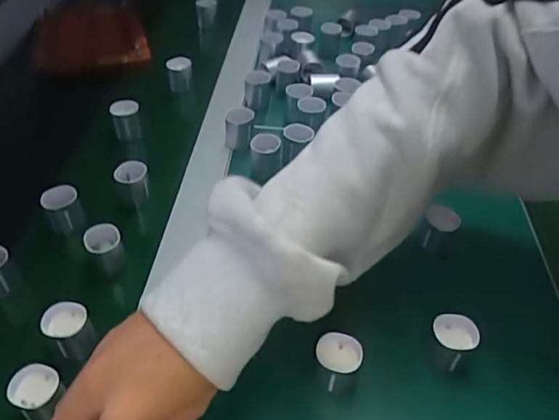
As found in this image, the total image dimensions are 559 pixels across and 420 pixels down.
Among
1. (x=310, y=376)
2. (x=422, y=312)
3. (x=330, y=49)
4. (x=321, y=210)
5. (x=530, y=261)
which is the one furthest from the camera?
(x=330, y=49)

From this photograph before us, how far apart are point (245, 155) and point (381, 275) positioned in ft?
0.703

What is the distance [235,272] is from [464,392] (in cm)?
20.0

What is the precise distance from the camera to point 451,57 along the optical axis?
0.933 feet

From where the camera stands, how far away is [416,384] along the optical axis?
34.9 cm

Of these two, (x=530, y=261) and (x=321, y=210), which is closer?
(x=321, y=210)

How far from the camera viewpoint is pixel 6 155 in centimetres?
69.2

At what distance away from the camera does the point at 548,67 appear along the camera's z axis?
275 mm

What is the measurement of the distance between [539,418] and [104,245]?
0.354 meters

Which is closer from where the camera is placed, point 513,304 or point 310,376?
point 310,376

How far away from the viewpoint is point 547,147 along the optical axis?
31.3cm

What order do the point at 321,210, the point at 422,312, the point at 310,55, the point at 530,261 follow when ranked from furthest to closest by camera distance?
the point at 310,55
the point at 530,261
the point at 422,312
the point at 321,210

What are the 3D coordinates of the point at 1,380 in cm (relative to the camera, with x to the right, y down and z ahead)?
(-39.0, 23.9, 69.6)

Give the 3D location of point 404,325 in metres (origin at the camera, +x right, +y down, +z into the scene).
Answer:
(0.094, 0.088, 0.376)

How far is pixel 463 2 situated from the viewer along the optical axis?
28.9 cm

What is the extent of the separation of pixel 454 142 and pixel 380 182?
0.054 m

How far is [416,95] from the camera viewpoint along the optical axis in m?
0.289

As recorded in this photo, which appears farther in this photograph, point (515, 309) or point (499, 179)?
point (515, 309)

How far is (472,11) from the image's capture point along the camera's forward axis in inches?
11.33

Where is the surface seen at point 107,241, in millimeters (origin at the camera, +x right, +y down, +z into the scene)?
(-147, 27, 423)

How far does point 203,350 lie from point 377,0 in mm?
956

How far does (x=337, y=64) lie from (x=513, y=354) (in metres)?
0.383

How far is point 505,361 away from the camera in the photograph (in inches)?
14.67
